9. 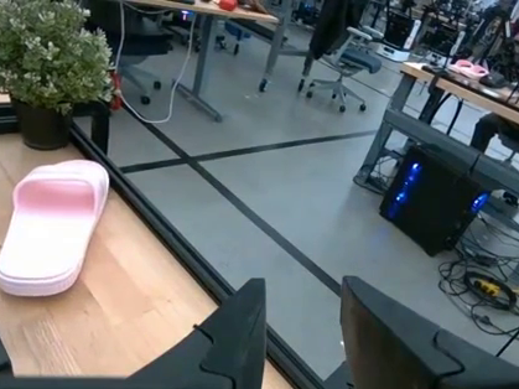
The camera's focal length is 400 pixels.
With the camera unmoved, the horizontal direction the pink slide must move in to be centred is right.
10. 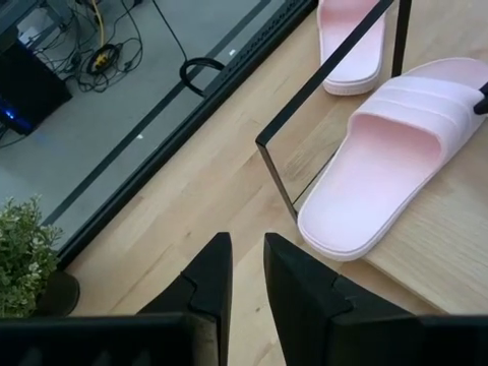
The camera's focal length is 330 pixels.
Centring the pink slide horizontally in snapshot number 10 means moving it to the left.
